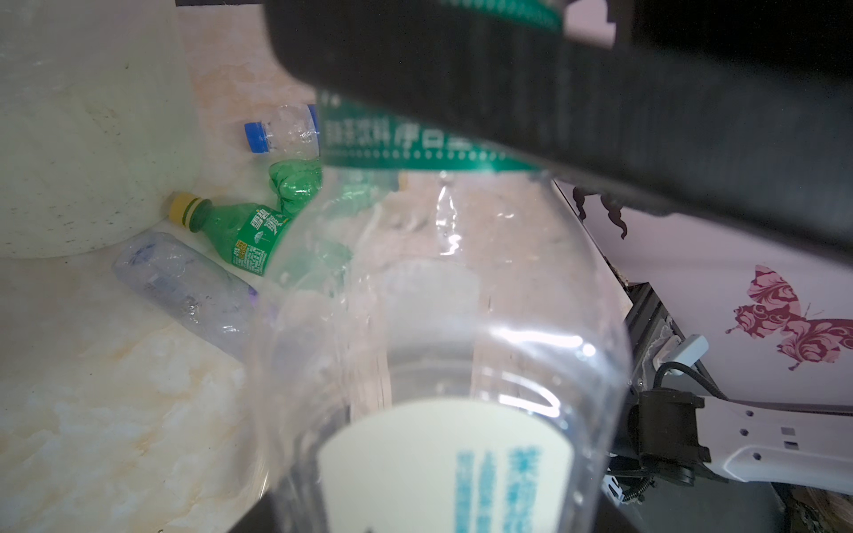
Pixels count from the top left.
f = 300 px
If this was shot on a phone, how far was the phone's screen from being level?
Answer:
30 deg
